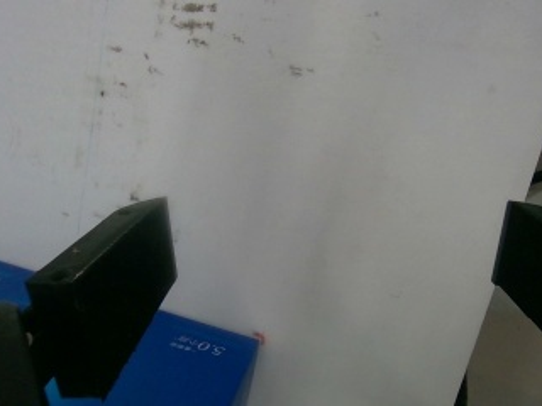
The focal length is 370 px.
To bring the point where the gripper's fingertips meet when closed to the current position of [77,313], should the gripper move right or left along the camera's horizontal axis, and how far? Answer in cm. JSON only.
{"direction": "left", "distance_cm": 5.2}

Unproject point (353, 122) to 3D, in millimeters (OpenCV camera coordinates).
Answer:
(53, -52, 233)

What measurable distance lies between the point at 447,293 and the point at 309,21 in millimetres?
200

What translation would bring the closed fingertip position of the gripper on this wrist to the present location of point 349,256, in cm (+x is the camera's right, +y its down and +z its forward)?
(3.5, 3.0, 13.4)

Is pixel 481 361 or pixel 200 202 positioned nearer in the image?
pixel 200 202

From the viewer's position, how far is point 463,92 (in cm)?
21.9

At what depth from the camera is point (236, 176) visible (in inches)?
9.93

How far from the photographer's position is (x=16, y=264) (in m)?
0.294

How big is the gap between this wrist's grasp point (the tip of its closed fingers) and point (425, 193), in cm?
14.6

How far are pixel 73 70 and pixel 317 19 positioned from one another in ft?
0.565

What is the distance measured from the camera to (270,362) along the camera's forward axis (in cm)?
26.6

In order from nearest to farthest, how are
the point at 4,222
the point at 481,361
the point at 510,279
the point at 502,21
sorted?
the point at 510,279 → the point at 502,21 → the point at 4,222 → the point at 481,361

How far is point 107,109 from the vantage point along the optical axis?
0.863ft

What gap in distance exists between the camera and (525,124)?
21.5cm

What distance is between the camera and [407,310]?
0.797ft

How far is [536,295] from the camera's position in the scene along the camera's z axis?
0.078 metres

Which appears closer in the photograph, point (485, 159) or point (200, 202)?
point (485, 159)

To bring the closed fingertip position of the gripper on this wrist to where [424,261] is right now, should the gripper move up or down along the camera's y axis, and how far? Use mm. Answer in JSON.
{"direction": "down", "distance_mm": 32}

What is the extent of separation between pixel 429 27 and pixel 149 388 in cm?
26.6

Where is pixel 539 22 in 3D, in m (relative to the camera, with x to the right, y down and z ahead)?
(0.160, -0.108, 0.206)

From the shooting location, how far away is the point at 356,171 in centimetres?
23.7

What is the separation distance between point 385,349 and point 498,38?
8.41 inches

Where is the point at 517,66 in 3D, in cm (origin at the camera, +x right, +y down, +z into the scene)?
(15.0, -8.3, 21.1)

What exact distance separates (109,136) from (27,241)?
0.106m

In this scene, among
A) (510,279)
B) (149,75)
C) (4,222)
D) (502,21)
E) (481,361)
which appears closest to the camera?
(510,279)

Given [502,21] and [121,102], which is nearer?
[502,21]

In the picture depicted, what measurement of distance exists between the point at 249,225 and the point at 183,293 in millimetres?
72
